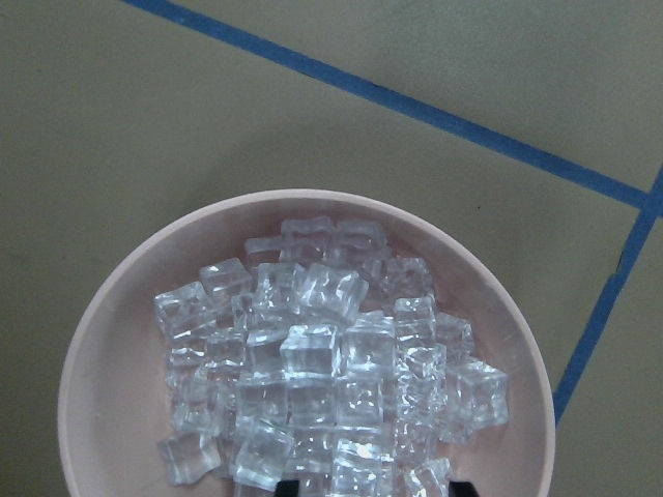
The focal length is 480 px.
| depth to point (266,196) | 18.5 centimeters |
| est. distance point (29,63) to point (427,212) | 25.3 centimeters |
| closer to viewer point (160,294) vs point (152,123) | Point (160,294) |
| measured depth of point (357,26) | 27.3 centimeters |
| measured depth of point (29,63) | 28.5 centimeters |
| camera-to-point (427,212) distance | 28.0 centimeters |
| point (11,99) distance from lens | 28.7 centimeters |
